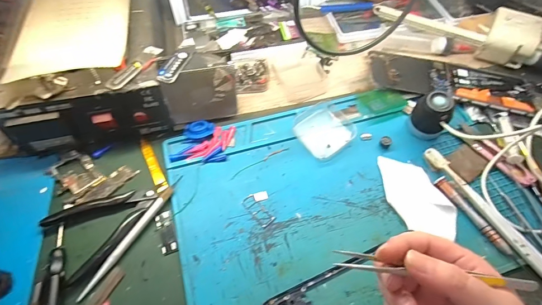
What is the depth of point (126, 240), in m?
0.313
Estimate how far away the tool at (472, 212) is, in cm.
32.6
